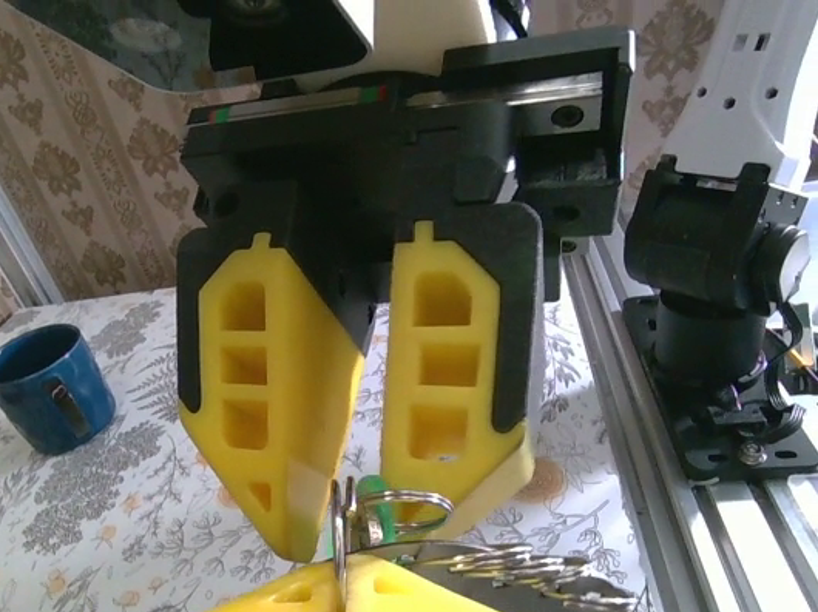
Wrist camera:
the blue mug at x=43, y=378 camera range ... 47.9 cm
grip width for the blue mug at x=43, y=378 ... 8.4 cm
